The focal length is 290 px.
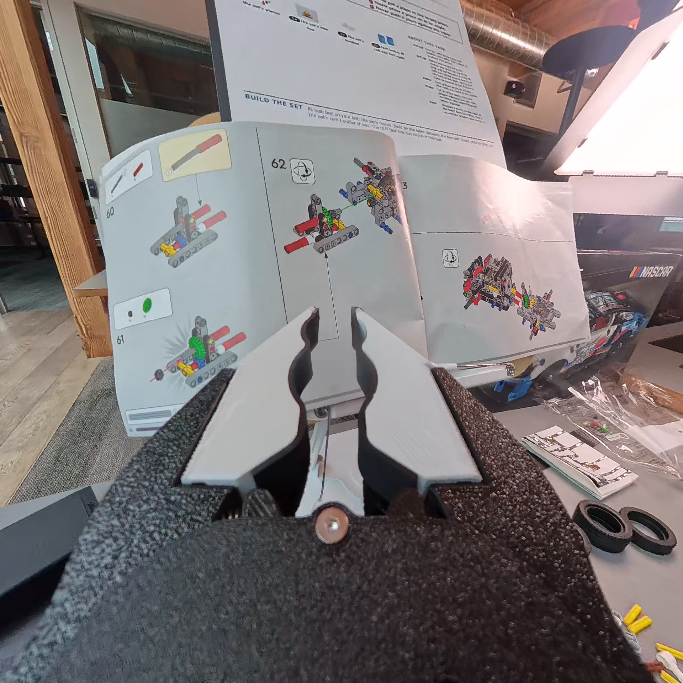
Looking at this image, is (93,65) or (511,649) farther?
(93,65)

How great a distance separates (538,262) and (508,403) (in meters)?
0.264

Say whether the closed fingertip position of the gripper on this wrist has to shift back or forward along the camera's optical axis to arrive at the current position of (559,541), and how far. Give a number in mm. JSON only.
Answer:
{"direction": "back", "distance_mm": 99}

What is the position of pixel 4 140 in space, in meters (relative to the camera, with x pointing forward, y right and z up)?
(3.313, -3.897, 2.322)

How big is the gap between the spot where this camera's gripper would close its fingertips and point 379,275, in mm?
78

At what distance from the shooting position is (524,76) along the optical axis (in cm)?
385.1

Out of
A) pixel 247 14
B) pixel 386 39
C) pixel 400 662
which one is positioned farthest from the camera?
pixel 386 39

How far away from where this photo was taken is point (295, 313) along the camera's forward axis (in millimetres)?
191

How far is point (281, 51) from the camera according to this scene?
0.231 m

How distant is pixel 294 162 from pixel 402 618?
0.737 ft

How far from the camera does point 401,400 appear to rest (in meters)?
0.083

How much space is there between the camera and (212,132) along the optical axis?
18.1cm

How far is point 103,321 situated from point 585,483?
247.8 centimetres

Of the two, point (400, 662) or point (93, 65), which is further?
point (93, 65)

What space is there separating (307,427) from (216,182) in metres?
0.177

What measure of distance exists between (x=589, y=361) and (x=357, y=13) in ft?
1.921

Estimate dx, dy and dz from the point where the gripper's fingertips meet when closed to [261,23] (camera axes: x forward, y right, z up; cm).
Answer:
(7.7, -6.4, 24.0)

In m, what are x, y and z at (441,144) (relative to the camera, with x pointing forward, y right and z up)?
(0.282, 0.099, 0.194)

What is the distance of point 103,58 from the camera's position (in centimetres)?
244.6

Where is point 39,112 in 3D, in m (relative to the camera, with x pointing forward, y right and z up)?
(1.474, -1.553, 1.176)

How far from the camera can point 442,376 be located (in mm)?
92

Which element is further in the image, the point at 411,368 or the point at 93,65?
the point at 93,65

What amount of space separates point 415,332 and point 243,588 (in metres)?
0.206

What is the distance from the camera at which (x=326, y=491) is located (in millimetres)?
326

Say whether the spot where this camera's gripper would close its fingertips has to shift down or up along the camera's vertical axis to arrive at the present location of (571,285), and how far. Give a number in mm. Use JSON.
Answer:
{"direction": "up", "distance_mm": 51}

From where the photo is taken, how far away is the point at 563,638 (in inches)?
1.57

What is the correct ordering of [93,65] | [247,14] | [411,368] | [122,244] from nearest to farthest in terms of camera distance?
[411,368] → [122,244] → [247,14] → [93,65]
